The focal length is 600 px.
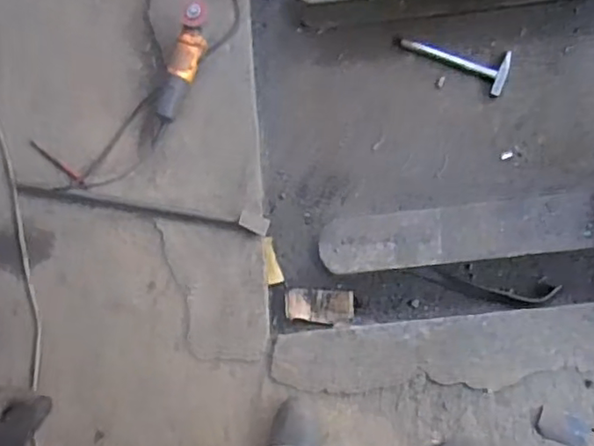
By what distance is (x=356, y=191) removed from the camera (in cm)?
155.7

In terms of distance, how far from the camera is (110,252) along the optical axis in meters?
1.463

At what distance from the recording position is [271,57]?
161.2 cm

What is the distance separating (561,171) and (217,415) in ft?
3.442

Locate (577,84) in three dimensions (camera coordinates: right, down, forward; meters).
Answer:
(0.712, -0.341, 1.548)

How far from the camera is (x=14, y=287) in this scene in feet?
4.764

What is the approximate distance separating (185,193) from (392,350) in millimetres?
618

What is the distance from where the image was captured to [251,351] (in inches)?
54.79

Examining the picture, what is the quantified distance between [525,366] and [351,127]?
73.2cm

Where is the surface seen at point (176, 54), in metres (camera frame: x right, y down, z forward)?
(-0.277, -0.378, 1.460)

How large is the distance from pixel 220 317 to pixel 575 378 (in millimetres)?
843

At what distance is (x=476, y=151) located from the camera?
1529 mm

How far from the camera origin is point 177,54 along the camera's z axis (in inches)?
57.32

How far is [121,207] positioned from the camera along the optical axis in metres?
1.477

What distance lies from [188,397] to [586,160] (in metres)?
1.154

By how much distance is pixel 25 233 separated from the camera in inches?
58.41

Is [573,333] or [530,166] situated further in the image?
[530,166]

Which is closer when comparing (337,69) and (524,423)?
(524,423)

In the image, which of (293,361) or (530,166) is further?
(530,166)

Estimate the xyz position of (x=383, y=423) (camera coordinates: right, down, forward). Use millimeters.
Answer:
(204, 473, 1347)

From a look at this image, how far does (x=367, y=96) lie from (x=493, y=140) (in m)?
0.338
